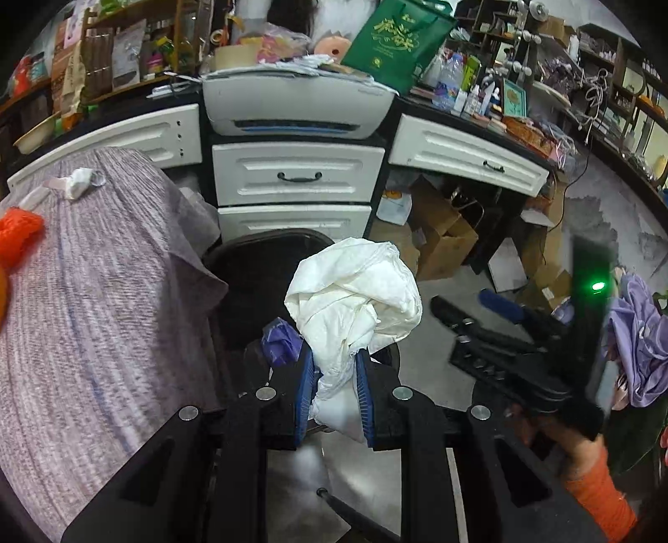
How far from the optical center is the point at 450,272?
3.849ft

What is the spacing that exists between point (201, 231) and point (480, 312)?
3.977 feet

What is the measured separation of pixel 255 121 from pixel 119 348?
534 mm

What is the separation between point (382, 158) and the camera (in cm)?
61.4

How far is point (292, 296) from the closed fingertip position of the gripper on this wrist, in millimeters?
34

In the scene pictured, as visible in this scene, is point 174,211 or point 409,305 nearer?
point 409,305

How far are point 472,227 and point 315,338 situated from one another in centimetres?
119.1

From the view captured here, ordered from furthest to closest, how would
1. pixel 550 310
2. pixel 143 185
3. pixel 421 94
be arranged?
pixel 550 310 → pixel 421 94 → pixel 143 185

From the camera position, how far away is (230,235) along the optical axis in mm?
679

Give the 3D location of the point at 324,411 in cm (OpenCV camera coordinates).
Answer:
(-0.5, 6.6, 11.7)

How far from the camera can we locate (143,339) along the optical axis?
0.323 feet

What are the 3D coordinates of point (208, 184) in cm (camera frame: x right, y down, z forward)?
(-32.2, -24.4, 56.4)

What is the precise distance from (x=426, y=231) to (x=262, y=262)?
800 mm

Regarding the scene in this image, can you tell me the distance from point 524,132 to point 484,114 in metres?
0.185

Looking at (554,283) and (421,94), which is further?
(554,283)

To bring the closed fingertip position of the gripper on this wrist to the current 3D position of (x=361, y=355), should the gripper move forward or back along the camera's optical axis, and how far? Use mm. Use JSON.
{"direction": "back", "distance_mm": 26}

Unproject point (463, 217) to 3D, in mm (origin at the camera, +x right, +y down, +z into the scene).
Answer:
(613, -299, 1093)

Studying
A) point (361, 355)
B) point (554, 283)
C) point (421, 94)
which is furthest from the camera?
point (554, 283)

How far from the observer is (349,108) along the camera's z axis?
0.460 metres

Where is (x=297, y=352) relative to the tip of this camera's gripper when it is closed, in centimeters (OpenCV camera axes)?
(-7.6, 11.1, 36.9)

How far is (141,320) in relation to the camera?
10.4 cm

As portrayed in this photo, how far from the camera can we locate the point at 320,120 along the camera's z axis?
47.9 cm

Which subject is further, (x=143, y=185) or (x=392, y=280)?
(x=143, y=185)

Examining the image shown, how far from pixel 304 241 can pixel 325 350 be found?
337 mm

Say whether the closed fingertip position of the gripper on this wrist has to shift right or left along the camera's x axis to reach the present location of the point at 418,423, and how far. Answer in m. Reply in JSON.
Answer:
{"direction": "right", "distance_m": 0.024}

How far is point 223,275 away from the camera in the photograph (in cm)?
39.0

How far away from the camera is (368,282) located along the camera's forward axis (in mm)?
119
